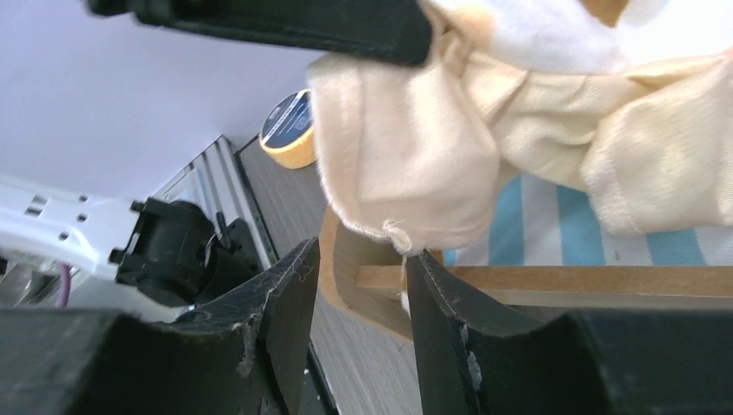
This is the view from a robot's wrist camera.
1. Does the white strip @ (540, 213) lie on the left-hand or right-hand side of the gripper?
right
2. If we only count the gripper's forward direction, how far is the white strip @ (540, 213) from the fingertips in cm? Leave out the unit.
5.6
